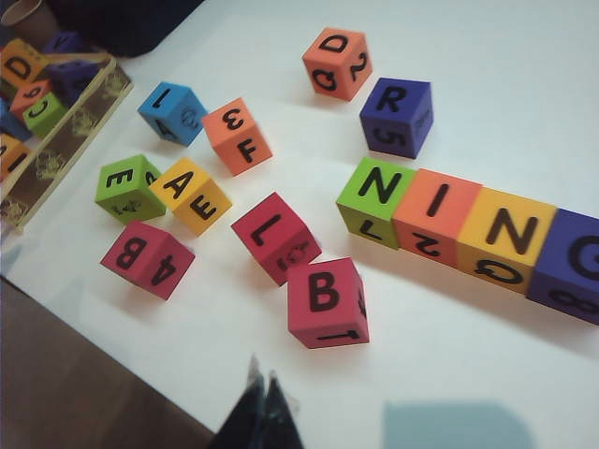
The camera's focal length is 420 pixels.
nearer of the point at (104, 359) and the point at (438, 162) - The point at (438, 162).
the point at (316, 354) depth value - 341 mm.
camera range to the point at (93, 315) - 431 mm.
camera range to the point at (199, 174) - 418 mm.
camera range gap the point at (224, 174) over the point at (533, 386) - 194 mm.
real distance the point at (104, 359) to the point at (199, 174) - 1117 mm.
Euclidean the point at (93, 315)–the point at (438, 162) - 372 mm.
